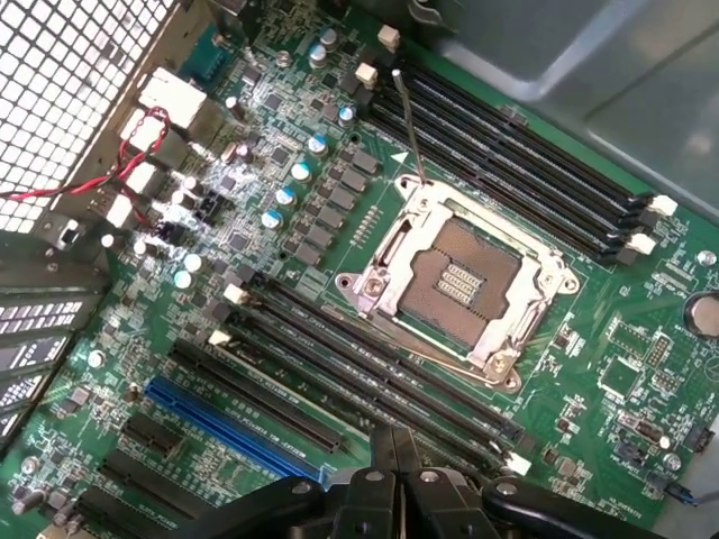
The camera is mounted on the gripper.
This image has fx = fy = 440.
Depth of the spot at pixel [336, 63] from the viewer? Measure in inches. Answer in JSON. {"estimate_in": 8.6}
How much distance separates the camera from the spot at pixel [197, 238]? Measure in inches. Answer in JSON. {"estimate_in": 8.4}
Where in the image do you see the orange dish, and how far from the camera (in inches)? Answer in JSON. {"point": null, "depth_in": null}
